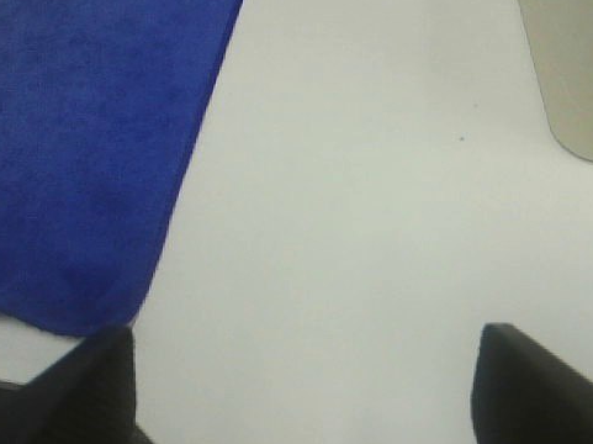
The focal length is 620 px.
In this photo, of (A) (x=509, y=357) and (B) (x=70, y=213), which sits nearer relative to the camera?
(A) (x=509, y=357)

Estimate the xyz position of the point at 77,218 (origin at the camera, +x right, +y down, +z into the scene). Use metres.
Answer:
(-0.133, -0.002, 0.378)

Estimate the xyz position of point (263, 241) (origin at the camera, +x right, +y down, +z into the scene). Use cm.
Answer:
(-2.0, 1.2, 37.6)

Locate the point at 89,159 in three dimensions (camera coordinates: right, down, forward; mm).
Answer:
(-134, -40, 402)

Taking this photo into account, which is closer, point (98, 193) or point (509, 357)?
point (509, 357)

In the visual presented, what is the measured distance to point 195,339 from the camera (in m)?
0.342

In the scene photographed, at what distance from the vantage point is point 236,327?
0.346 metres

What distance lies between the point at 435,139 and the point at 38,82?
279mm

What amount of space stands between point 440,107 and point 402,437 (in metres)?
0.229

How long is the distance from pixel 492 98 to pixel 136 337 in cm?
29.2

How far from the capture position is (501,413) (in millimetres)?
107

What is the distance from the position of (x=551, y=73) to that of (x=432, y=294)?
0.588ft

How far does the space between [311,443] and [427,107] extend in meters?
0.243

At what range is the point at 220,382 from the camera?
0.330 m

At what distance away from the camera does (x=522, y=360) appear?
0.329ft

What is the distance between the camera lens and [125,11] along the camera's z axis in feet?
1.559

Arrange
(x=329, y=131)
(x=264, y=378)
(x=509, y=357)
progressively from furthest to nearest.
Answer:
(x=329, y=131)
(x=264, y=378)
(x=509, y=357)

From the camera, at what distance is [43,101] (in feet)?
1.398

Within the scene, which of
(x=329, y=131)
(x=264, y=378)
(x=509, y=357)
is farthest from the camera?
(x=329, y=131)

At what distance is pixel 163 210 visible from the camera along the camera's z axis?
38.4 centimetres

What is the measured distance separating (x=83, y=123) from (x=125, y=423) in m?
0.341

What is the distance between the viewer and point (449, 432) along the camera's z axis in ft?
1.048

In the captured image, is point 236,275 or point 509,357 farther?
point 236,275
